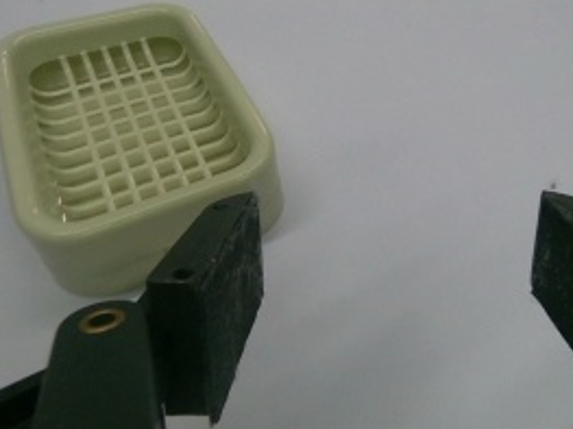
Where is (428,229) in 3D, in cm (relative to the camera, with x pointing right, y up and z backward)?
(5.6, -0.6, -18.2)

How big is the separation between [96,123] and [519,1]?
0.26 meters

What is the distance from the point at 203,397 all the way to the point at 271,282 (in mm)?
97

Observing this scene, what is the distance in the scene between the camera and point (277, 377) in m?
0.15

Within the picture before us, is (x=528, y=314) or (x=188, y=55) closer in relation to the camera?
(x=528, y=314)

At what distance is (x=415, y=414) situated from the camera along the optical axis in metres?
0.14

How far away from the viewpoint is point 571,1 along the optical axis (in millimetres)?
286

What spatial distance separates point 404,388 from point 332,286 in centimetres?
4.2

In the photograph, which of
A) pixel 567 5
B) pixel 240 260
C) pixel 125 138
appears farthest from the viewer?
pixel 567 5

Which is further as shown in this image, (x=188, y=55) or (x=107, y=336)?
(x=188, y=55)

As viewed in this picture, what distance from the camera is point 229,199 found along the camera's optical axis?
0.10m

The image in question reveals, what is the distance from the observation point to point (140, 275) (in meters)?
0.17

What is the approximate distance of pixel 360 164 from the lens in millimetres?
204

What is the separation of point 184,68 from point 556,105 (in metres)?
0.18

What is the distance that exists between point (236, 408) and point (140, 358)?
0.302 feet

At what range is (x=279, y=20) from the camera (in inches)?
10.80

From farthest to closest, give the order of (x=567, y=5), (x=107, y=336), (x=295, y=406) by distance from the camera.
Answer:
(x=567, y=5) > (x=295, y=406) > (x=107, y=336)

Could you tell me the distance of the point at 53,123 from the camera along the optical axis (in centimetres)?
20.0

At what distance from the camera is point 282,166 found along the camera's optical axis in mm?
205

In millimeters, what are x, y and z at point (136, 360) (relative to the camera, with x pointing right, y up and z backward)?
(-19, -18, -63)

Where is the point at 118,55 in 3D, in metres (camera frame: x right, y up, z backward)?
(-0.077, 0.074, -0.229)

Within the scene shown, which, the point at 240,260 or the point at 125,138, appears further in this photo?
the point at 125,138

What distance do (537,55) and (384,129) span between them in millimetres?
114
